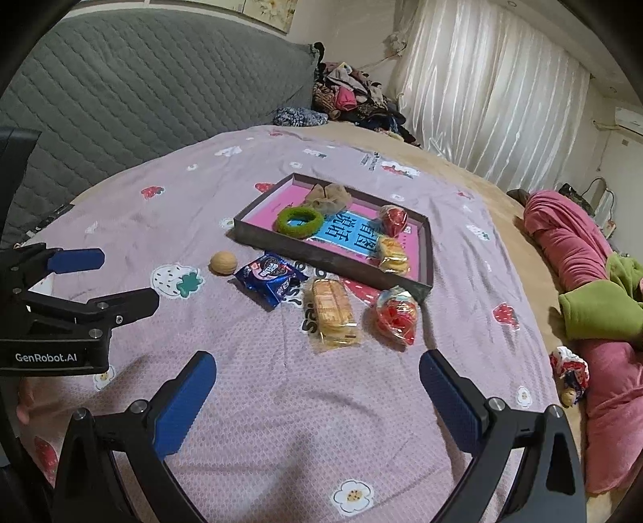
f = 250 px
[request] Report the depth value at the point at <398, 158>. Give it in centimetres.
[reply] about 95.9 centimetres
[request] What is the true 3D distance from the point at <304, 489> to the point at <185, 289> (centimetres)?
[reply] about 24.5 centimetres
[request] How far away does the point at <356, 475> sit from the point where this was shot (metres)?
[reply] about 0.154 metres
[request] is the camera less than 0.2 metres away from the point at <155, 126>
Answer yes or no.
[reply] no
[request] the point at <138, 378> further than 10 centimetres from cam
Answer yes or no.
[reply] yes
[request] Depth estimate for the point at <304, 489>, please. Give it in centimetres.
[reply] about 14.0 centimetres
